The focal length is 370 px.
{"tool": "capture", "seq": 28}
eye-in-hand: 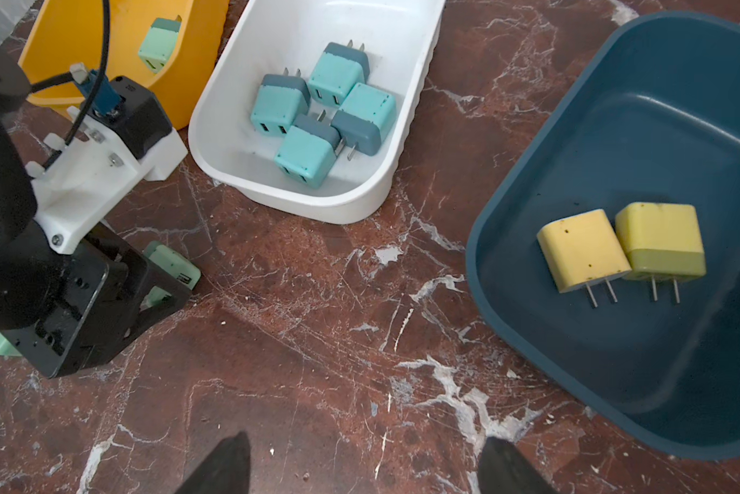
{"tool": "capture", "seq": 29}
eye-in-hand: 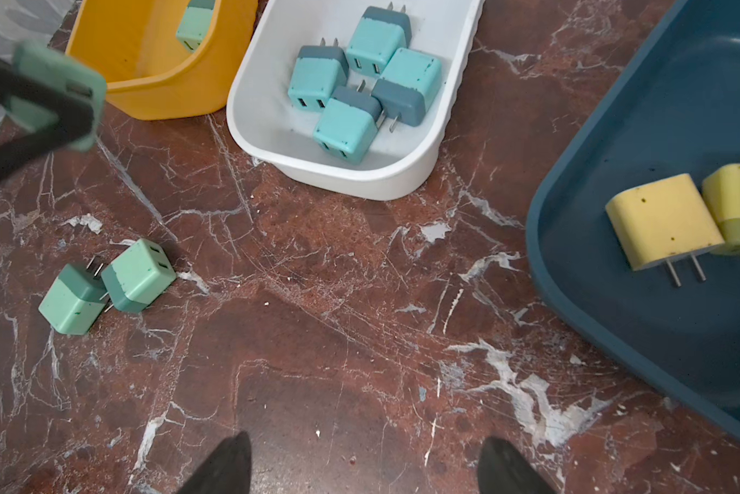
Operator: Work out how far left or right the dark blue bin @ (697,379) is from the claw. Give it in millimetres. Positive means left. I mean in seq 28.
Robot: -204
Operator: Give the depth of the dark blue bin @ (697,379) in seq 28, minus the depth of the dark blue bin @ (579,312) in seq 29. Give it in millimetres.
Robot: 46
